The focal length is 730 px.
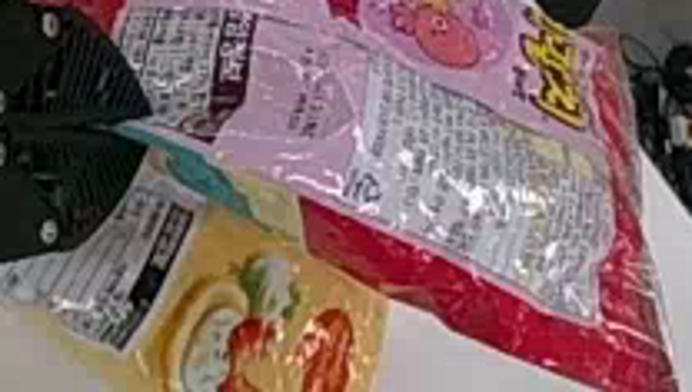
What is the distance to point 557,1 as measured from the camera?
1836mm

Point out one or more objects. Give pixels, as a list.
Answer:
- yellow snack bag (271,343)
- shiny red-and-pink snack bag (464,144)

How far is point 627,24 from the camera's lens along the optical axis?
2.017 metres

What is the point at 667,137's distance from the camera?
6.333ft

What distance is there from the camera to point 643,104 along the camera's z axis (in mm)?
1934

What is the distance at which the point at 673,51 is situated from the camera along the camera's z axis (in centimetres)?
212.6
